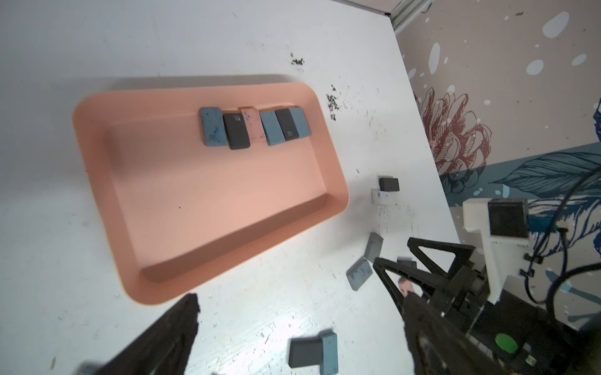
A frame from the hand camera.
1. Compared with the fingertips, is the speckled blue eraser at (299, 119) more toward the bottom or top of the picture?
Top
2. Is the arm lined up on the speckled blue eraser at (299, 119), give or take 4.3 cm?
Yes
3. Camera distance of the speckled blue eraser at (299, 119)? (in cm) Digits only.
32.9
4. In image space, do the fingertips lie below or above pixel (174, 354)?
Above
